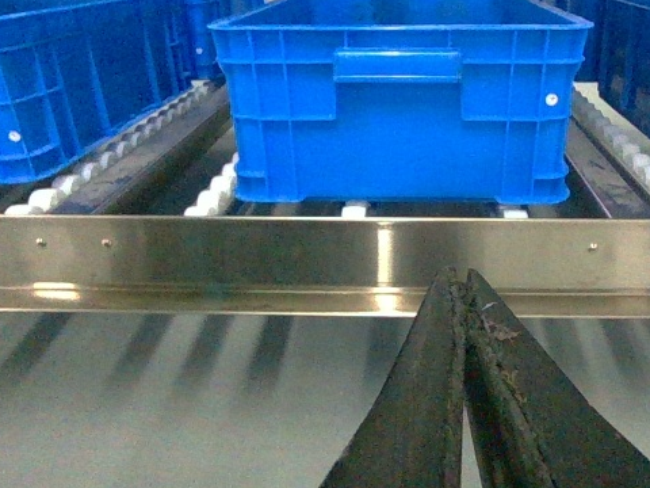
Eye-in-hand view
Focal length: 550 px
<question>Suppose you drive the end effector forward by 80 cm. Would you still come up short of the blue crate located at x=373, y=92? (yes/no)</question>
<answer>no</answer>
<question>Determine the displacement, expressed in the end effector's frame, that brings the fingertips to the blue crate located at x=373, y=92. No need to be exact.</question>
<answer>left by 4 cm; down by 10 cm; forward by 36 cm</answer>
